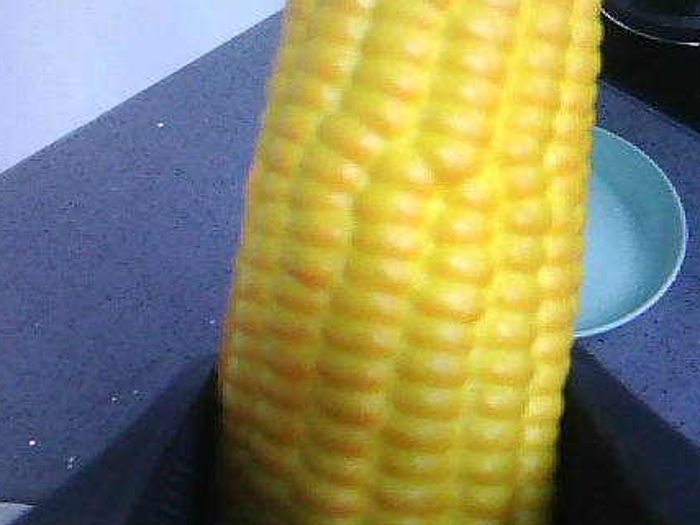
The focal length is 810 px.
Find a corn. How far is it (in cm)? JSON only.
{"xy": [405, 302], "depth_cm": 9.1}
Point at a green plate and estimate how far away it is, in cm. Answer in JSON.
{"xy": [635, 212], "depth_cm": 58.8}
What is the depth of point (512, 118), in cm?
9.5
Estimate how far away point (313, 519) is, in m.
0.074
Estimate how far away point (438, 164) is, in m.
0.092
